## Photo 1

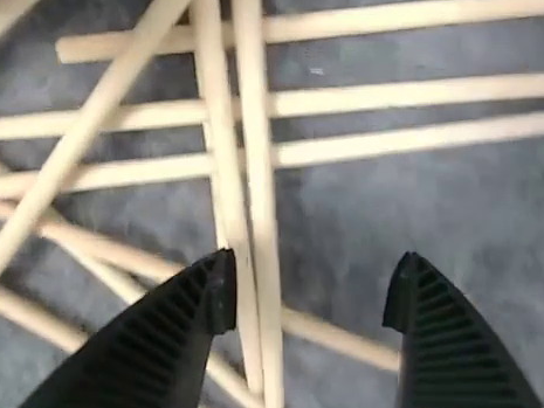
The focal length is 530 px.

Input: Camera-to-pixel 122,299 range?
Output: Around 14.8 centimetres.
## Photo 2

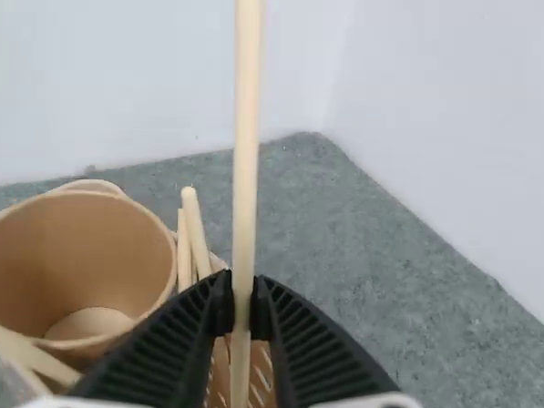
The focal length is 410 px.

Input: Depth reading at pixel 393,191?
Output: That's 55.8 centimetres.
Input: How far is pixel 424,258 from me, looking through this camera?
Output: It's about 48.2 centimetres away.
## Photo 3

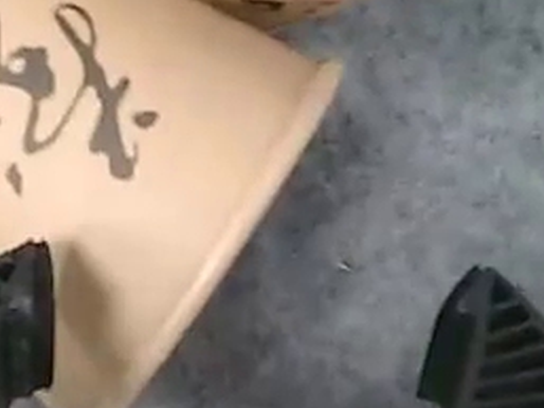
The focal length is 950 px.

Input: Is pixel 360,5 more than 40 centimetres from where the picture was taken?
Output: Nope.
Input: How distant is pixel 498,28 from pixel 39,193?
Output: It comes to 11.7 centimetres.
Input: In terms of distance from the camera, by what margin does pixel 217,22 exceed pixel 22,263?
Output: Around 3.5 centimetres deeper.
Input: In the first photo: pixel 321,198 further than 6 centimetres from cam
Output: Yep.
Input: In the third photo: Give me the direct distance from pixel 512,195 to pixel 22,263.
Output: The distance is about 12.4 centimetres.
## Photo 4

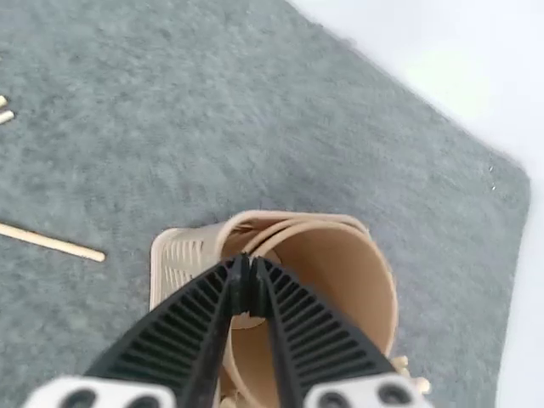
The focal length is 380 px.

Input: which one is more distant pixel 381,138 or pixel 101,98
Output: Pixel 381,138 is farther.
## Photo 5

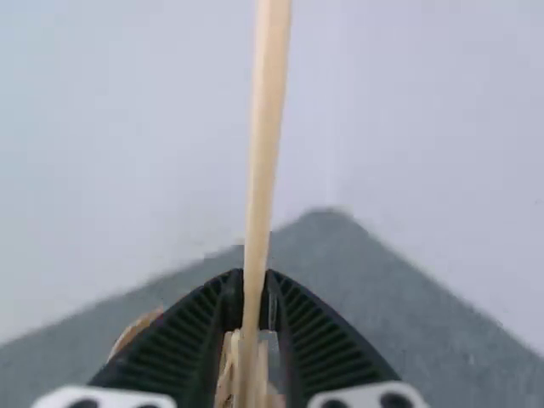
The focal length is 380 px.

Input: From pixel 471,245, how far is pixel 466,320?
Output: About 10.0 centimetres.
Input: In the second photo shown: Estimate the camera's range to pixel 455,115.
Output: It's roughly 44.9 centimetres from the lens.
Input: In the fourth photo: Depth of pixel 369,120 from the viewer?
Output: It's about 39.0 centimetres away.
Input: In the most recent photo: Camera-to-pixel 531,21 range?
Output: About 37.9 centimetres.
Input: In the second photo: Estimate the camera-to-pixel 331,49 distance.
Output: The camera is 55.4 centimetres from pixel 331,49.
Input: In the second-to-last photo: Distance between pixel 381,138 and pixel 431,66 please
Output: Straight line: 9.3 centimetres.
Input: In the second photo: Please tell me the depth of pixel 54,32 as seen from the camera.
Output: Approximately 37.8 centimetres.
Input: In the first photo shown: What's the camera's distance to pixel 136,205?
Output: The camera is 13.7 centimetres from pixel 136,205.
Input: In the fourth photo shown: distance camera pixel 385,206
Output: About 38.7 centimetres from the camera.
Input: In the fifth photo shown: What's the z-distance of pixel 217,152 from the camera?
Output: Estimated at 54.3 centimetres.
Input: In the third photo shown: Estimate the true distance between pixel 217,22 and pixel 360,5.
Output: It comes to 6.0 centimetres.
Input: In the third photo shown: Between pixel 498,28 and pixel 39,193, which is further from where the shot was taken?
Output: I think pixel 498,28.
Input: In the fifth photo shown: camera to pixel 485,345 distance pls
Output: Roughly 45.6 centimetres.
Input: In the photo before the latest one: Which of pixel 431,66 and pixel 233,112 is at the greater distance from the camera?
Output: Pixel 431,66, by depth.
